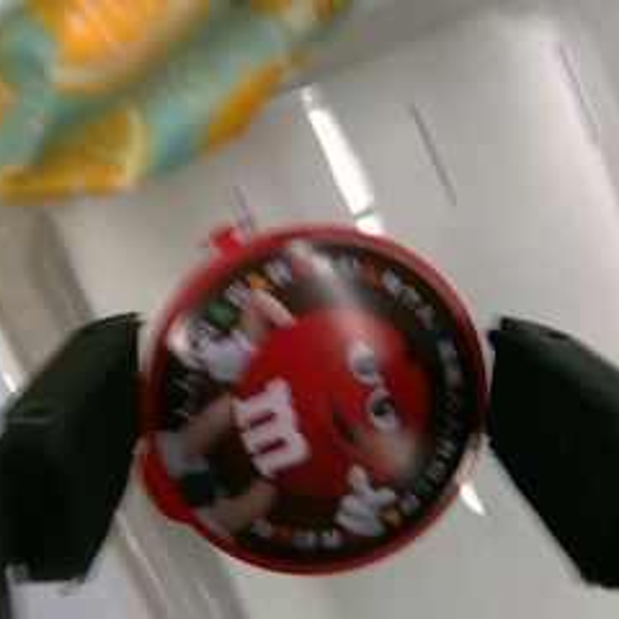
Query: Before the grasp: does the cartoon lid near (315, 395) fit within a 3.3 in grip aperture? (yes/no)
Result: Yes
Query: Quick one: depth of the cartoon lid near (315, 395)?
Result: 3.9 in
